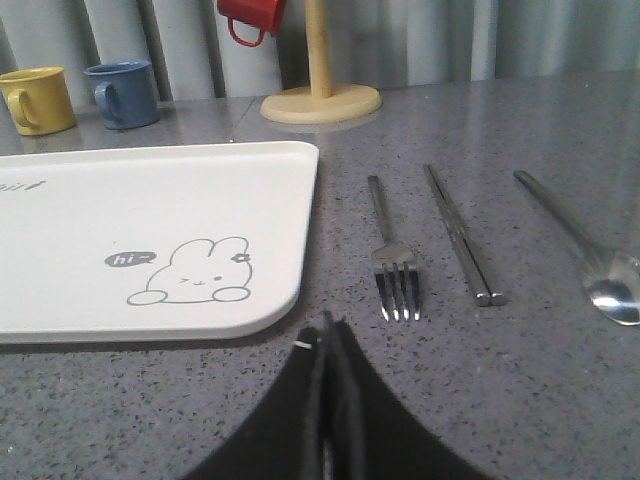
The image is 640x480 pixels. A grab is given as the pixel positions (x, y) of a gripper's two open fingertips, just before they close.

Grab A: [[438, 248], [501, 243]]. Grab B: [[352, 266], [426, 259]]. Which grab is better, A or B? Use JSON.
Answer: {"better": "B", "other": "misses"}

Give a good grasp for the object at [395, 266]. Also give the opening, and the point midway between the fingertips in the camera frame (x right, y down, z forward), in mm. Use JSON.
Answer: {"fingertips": [[353, 281], [435, 275]], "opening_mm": 44, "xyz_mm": [42, 27, 264]}

